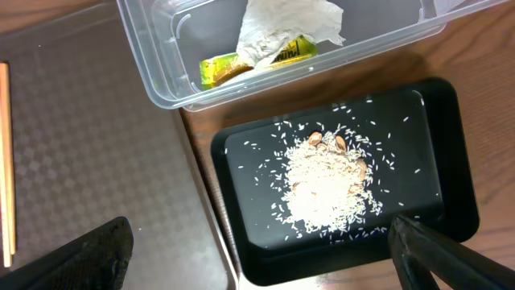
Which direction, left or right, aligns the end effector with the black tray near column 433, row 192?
Right, that's it.
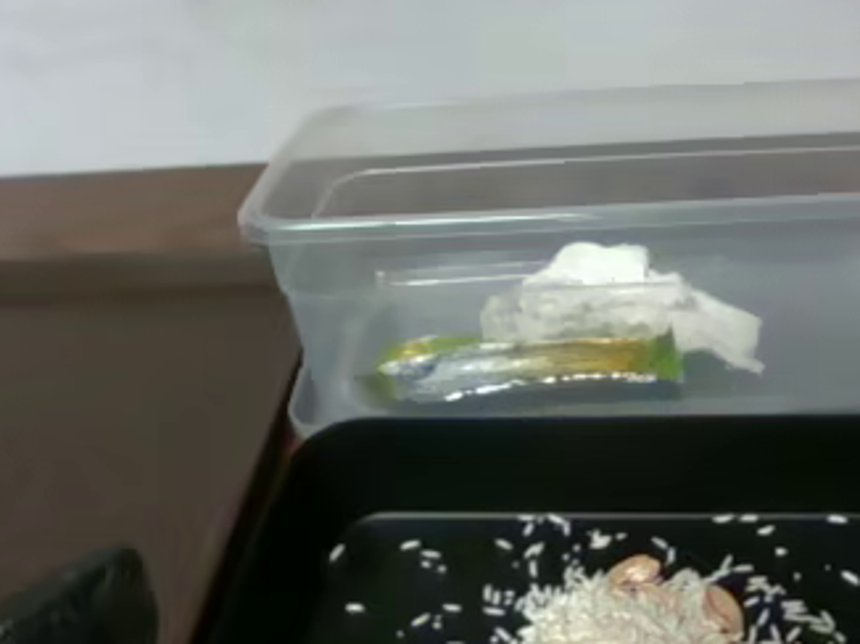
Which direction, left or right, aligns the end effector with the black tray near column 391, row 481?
Left, that's it.
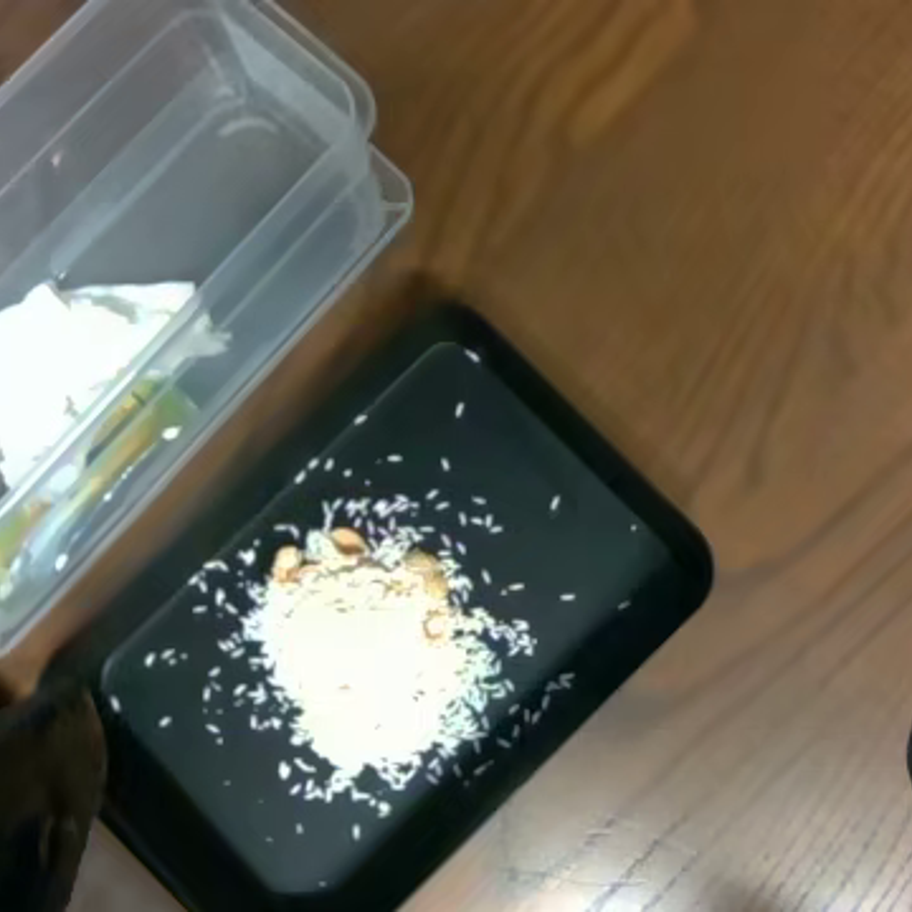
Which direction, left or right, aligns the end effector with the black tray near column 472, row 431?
Left, that's it.
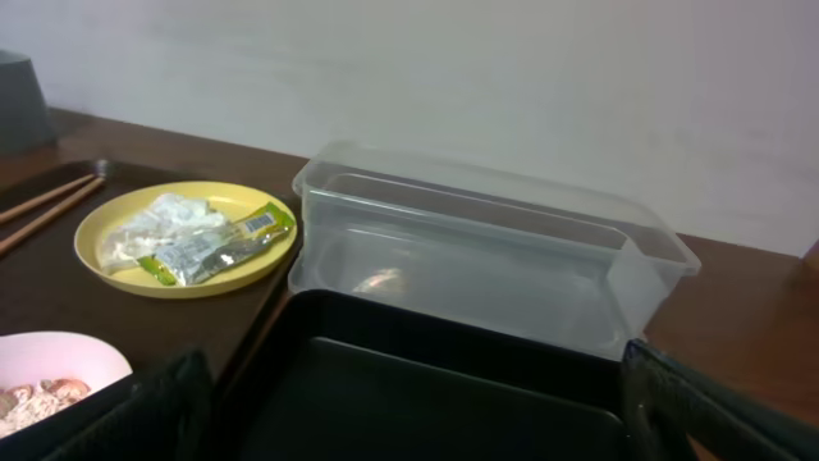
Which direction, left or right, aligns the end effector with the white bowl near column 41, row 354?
Left, that's it.
